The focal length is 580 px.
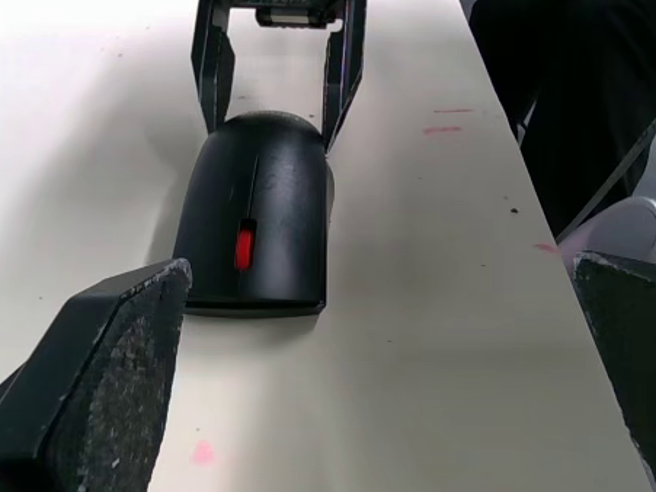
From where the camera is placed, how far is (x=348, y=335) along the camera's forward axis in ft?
0.672

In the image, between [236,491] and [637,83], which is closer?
[236,491]

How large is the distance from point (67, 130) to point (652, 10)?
881mm

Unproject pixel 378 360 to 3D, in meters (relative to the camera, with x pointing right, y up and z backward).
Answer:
(0.017, -0.039, -0.196)

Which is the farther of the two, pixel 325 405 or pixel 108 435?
pixel 325 405

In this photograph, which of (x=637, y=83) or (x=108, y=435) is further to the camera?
(x=637, y=83)

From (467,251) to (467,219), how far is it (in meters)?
0.020

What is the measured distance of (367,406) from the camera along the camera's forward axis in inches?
7.20

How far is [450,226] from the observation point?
244 mm

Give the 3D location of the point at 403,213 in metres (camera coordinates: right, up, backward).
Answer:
(0.034, 0.015, -0.253)

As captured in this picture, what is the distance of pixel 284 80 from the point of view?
0.348m

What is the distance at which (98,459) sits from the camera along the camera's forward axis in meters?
0.065

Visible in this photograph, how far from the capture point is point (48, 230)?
25.9cm

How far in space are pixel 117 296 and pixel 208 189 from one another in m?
0.156

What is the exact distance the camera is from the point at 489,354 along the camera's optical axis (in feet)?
0.636

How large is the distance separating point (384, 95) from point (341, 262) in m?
0.137

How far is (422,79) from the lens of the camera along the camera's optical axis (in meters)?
0.342
